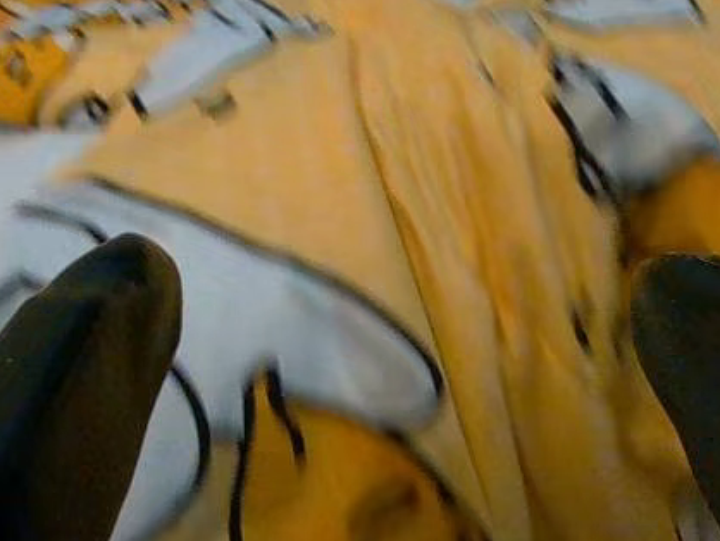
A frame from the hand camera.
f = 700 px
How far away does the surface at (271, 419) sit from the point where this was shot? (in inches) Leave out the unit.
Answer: 12.1
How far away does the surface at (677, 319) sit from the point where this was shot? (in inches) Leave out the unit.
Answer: 3.7
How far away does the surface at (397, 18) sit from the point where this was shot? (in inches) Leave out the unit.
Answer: 18.2
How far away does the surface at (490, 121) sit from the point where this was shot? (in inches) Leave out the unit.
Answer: 14.3
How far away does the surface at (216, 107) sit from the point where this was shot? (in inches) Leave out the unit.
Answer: 16.0
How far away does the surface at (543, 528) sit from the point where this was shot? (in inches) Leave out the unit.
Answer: 13.2
